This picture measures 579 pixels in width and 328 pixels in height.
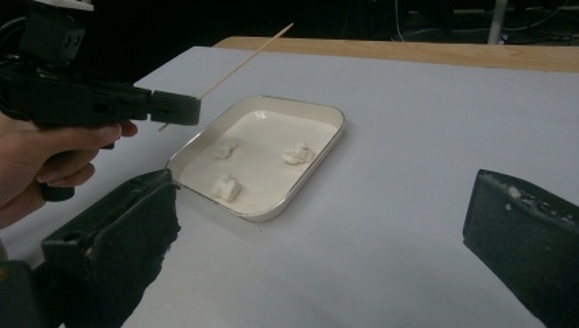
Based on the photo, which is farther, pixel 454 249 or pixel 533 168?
pixel 533 168

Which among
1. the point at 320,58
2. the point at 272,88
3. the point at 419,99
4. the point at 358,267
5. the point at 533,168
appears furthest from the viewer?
the point at 320,58

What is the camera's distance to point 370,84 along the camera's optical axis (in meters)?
0.355

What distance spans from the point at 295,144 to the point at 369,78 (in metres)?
0.141

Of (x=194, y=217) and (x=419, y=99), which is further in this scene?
(x=419, y=99)

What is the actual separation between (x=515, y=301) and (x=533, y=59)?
310 millimetres

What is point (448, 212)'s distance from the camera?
0.208m

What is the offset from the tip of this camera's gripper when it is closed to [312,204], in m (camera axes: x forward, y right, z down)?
(0.132, 0.010, 0.027)

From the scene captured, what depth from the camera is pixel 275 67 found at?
45.8cm

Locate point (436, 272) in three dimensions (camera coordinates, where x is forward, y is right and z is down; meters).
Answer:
(0.181, 0.090, 0.067)

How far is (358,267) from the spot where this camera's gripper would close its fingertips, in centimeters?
11.0

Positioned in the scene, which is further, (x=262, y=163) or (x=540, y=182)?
(x=262, y=163)

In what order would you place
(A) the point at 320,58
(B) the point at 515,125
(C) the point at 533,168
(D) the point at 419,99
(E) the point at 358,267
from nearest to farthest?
(E) the point at 358,267
(C) the point at 533,168
(B) the point at 515,125
(D) the point at 419,99
(A) the point at 320,58

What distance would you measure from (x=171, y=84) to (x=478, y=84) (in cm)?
45.5

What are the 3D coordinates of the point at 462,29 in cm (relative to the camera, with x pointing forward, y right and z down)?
(171.0, 100.5, -78.0)

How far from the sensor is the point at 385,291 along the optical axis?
0.592ft

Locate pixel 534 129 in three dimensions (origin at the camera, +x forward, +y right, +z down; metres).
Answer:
(0.243, 0.202, -0.029)

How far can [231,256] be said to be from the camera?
22.6cm

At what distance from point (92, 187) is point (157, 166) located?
8.2 centimetres

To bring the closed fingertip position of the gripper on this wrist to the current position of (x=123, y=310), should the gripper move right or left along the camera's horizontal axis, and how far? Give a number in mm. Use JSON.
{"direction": "left", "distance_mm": 45}

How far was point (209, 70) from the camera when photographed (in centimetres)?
51.6

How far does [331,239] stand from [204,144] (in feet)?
0.625

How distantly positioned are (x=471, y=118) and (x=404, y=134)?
62 millimetres

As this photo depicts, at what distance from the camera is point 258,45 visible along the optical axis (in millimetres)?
595

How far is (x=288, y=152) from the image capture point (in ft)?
0.919

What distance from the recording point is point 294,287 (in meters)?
0.196

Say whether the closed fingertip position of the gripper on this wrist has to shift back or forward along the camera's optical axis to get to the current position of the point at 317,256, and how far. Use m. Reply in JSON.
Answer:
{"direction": "forward", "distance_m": 0.096}
